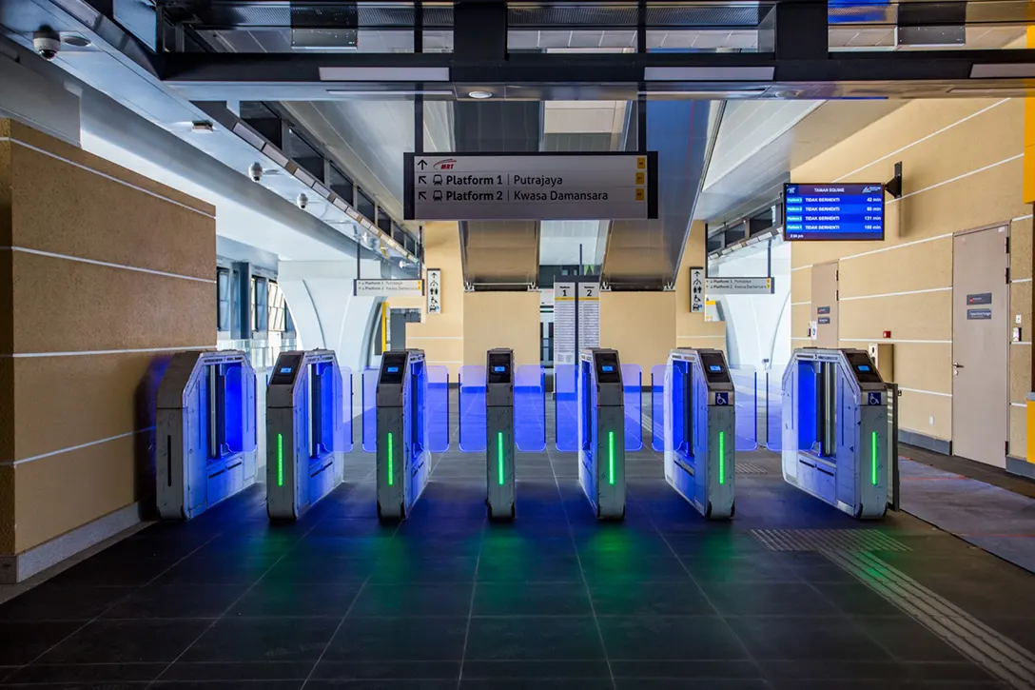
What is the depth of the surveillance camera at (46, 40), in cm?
382.4
